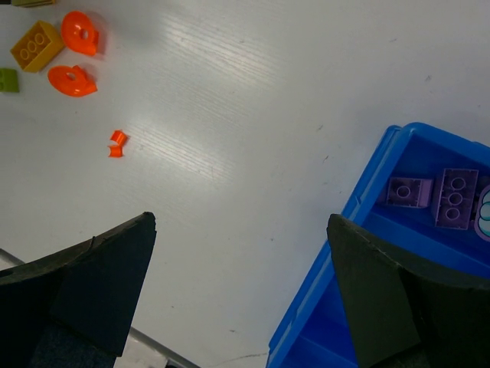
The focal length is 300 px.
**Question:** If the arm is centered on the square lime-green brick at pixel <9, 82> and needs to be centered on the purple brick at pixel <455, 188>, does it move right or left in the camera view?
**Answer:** right

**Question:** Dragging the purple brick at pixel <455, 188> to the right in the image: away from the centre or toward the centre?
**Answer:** away from the centre

